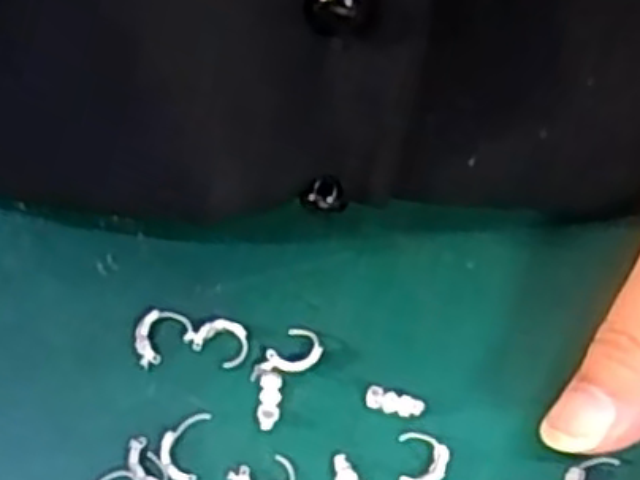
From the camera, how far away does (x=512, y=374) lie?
0.780 feet

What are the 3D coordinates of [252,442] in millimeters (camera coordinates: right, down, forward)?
(-16, 47, 230)

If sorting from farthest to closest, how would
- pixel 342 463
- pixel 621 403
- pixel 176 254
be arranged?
pixel 176 254, pixel 342 463, pixel 621 403

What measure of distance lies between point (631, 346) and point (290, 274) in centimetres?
8.2

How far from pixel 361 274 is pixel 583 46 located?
77mm

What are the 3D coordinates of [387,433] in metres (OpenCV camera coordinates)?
(0.015, 0.045, 0.231)

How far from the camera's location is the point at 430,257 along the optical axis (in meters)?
0.249

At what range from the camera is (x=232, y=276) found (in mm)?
247

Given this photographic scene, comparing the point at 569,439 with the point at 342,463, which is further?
the point at 342,463

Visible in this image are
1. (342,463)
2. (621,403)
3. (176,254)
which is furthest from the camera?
(176,254)

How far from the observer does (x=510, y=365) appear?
238 mm

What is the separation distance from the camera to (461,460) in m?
0.228

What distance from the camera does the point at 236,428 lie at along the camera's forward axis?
23.1cm

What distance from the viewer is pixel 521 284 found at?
0.808 feet

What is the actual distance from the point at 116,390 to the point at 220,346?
27mm

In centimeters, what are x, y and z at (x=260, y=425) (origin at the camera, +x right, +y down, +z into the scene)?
(-1.4, 4.3, 23.1)

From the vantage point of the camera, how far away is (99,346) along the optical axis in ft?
0.787

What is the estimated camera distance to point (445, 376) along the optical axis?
0.775 feet

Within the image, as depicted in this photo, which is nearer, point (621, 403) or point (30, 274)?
point (621, 403)

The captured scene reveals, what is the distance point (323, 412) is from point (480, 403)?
0.037 meters

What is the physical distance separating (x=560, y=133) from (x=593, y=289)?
0.049 meters

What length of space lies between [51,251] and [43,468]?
5.5 centimetres

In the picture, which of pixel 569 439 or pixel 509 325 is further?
pixel 509 325
